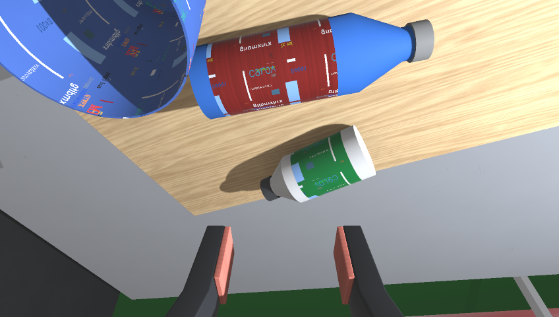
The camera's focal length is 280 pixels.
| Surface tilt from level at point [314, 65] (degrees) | 25 degrees |
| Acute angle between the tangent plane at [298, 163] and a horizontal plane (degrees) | 76 degrees |
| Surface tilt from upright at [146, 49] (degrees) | 4 degrees |
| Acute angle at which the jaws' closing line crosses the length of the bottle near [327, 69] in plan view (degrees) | 10 degrees |
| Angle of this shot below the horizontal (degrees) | 43 degrees |
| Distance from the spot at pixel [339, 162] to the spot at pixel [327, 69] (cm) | 11.5 centimetres |
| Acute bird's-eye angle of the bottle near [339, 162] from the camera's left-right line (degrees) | 32 degrees |
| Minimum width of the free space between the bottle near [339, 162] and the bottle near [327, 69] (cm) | 5.8 centimetres |
